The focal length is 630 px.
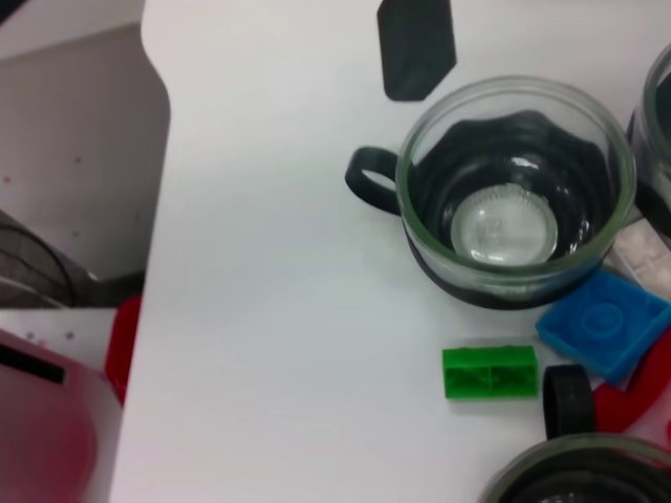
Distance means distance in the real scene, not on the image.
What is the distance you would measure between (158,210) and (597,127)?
0.616ft

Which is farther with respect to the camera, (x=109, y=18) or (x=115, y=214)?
(x=115, y=214)

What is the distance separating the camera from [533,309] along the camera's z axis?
9.52 inches

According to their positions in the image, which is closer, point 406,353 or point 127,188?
point 406,353

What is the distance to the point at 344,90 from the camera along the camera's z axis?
298 millimetres

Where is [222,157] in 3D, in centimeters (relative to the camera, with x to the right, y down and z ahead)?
(-5.6, -4.5, 29.7)

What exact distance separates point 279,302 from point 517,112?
0.119m

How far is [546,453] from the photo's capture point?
183 mm

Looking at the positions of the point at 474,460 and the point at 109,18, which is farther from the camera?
the point at 109,18

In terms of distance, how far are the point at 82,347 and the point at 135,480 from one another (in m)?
0.653

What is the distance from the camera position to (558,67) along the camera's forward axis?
280 mm

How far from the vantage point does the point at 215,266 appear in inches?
10.81

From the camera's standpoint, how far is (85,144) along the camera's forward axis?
0.795 metres

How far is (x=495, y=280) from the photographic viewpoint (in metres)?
0.205

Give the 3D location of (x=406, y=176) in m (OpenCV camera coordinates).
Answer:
(0.022, -0.027, 0.219)

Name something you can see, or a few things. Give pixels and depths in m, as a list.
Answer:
- green block (489, 373): 0.223 m
- blue block (602, 325): 0.223 m

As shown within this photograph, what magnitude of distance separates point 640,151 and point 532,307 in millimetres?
65

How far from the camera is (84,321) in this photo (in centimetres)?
85.8
